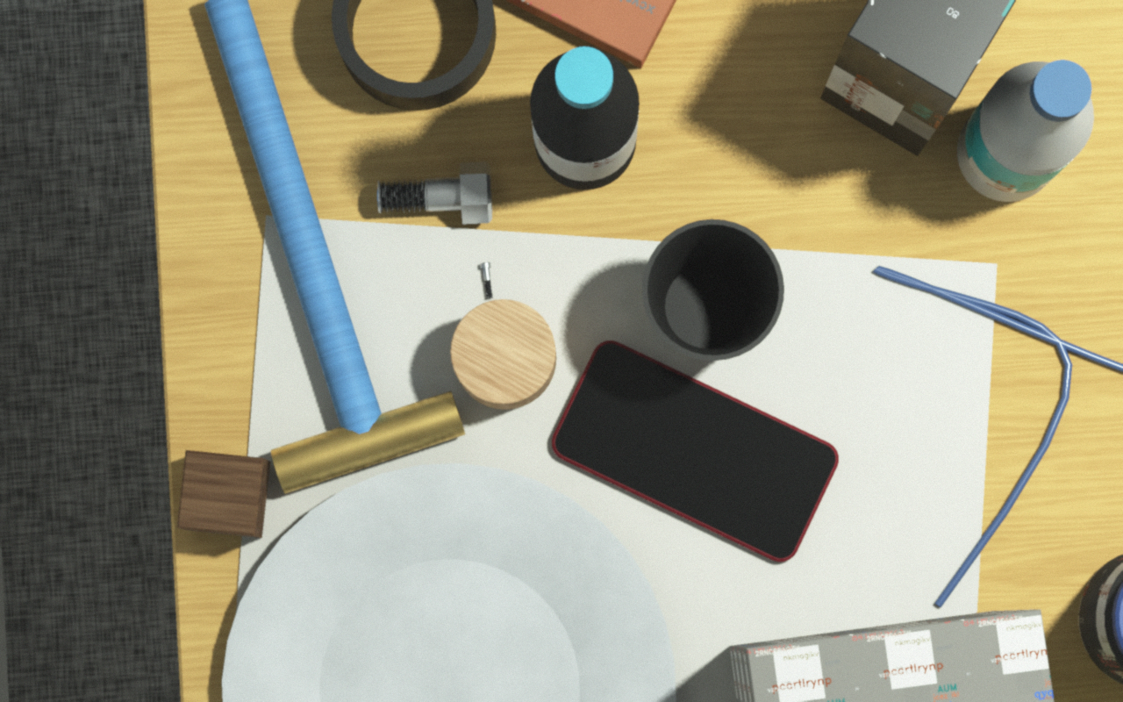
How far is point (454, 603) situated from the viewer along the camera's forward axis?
1941 mm

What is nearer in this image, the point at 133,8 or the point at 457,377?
the point at 457,377

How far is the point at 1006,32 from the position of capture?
6.466 feet

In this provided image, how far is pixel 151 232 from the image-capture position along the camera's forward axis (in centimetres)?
276.4

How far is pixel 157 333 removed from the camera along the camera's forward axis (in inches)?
108.55

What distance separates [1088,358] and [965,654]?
289mm

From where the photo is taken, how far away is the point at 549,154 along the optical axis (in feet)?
6.137

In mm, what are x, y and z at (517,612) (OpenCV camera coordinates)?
(-26, 151, 1940)

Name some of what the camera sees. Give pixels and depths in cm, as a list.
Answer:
- cylinder [504,354]: 190.5 cm

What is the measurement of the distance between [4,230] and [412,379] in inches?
35.40

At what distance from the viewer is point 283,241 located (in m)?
1.944

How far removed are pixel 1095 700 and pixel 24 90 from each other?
1202 millimetres

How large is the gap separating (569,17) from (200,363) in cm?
29.6

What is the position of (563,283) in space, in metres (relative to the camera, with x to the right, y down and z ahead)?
(0.001, -0.039, 1.960)

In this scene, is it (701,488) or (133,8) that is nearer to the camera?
(701,488)

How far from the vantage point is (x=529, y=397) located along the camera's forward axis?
1.912 m

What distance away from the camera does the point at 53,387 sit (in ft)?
9.037
